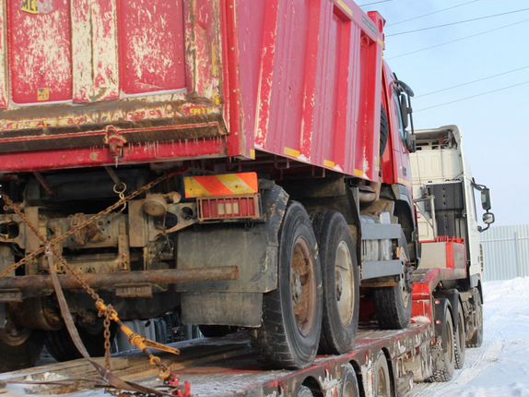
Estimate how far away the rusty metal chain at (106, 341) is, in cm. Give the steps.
Endpoints: (106, 314), (108, 369)
Real span ≈ 30.5 cm
Span in pixels = √((108 - 106)² + (369 - 314)²) = 55 px
Focal length ≈ 900 px
Depth = focal length · real span / span in pixels = 900 · 30.5 / 55 = 499.1 cm
